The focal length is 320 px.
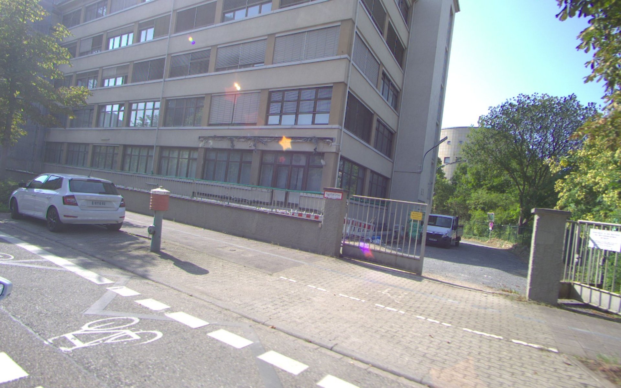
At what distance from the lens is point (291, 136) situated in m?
21.2

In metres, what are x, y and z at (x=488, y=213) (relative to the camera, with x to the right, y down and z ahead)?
(19.56, 1.17, 35.28)

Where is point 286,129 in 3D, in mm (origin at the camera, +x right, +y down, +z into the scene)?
(-1735, -4721, 21493)

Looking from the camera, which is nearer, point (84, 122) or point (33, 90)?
point (33, 90)

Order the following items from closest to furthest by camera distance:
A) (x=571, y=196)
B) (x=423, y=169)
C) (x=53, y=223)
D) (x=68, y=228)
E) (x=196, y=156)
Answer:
(x=53, y=223) < (x=68, y=228) < (x=571, y=196) < (x=196, y=156) < (x=423, y=169)

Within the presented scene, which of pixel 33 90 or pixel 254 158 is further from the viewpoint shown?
pixel 254 158

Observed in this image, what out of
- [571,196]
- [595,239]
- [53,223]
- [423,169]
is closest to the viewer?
[595,239]

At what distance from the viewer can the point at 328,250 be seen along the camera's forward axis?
9.21m

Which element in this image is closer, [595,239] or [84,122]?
[595,239]

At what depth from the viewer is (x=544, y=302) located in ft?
21.8

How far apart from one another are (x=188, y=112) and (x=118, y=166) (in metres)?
10.1

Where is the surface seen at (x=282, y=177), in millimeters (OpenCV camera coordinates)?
(-2040, -1712, 22005)

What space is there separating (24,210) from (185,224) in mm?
4649

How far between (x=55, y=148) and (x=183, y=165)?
77.5 ft

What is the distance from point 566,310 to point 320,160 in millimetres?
15765

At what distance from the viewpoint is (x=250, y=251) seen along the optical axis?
8.60 metres

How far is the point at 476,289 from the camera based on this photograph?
7592 millimetres

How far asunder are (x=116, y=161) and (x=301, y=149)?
2159cm

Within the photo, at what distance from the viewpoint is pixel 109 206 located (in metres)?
8.77

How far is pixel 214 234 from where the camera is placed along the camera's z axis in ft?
35.7

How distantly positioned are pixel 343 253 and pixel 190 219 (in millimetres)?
6389

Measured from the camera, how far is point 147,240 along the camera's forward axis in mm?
8698

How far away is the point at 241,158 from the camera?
930 inches
